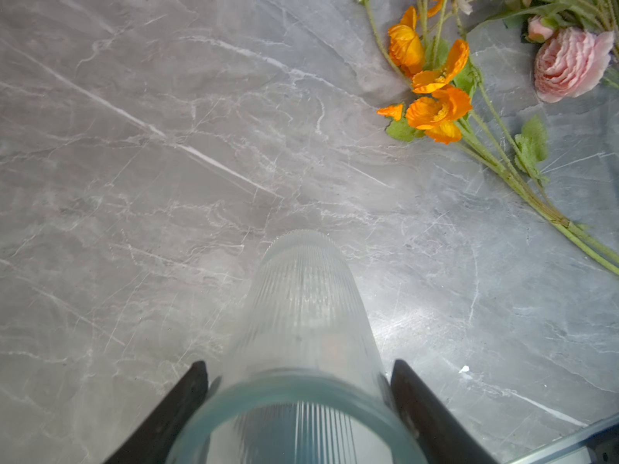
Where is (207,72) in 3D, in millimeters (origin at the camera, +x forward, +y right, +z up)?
(289, -117, 170)

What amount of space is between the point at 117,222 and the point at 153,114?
0.397 feet

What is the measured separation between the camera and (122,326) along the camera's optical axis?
0.952 feet

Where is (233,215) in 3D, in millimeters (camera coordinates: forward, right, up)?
(297, -88, 19)

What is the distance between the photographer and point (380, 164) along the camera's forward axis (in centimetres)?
31.0

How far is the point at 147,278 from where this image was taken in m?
0.29

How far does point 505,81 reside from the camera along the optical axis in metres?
0.32

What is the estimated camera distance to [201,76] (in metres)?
0.29

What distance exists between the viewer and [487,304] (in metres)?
0.33

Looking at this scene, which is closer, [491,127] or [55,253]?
[55,253]

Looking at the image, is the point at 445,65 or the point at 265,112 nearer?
the point at 445,65

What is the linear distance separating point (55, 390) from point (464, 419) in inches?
18.90

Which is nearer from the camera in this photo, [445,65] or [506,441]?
[445,65]

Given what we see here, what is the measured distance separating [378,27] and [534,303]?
1.199 feet

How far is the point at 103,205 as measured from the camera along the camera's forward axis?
0.28 m

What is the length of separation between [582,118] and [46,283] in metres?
0.66

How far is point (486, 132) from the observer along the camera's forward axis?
1.050 feet

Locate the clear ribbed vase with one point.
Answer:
(300,313)
